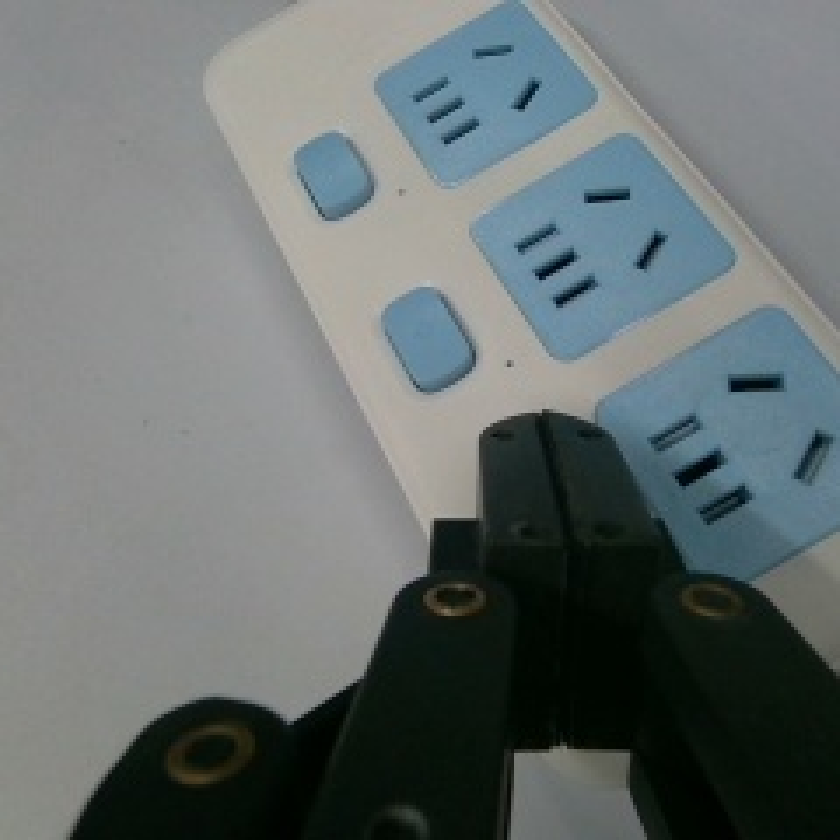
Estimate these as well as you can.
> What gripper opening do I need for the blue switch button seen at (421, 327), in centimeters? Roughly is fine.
About 1 cm.
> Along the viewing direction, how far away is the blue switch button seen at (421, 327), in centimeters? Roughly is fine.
About 13 cm.
